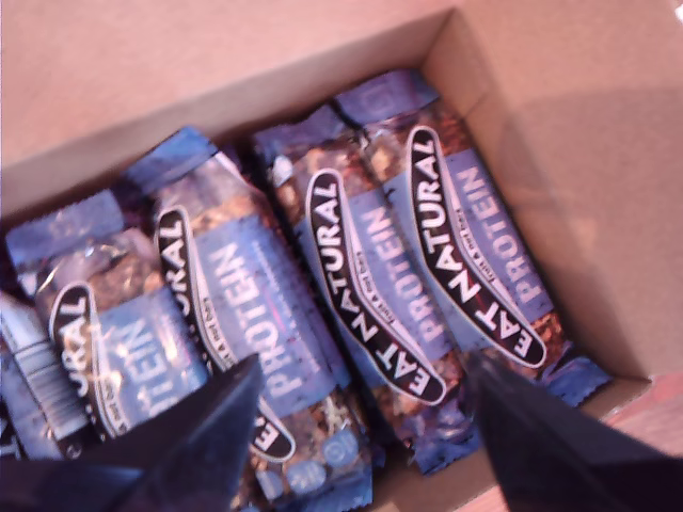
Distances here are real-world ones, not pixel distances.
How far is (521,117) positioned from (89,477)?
0.520 ft

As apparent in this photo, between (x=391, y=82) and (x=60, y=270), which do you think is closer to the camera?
(x=60, y=270)

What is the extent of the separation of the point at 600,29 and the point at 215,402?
0.154 m

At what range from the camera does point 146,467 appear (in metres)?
0.077

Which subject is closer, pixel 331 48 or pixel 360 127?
pixel 331 48

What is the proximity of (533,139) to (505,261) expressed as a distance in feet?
0.144

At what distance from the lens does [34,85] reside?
5.23 inches

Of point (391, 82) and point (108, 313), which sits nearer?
point (108, 313)

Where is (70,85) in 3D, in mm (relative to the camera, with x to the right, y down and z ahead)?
(-78, -49, 136)

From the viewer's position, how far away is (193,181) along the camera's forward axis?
0.172 metres

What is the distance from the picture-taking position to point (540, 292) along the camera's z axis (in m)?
0.182

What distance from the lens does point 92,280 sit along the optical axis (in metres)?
0.164

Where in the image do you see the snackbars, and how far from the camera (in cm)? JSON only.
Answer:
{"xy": [363, 289], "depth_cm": 17.6}

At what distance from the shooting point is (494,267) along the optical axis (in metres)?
0.176

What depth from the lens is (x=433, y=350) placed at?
17.3 cm

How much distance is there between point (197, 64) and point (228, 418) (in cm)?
10.2

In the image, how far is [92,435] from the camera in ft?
0.537

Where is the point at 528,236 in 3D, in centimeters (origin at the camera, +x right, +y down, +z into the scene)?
(7.0, -1.0, 18.8)
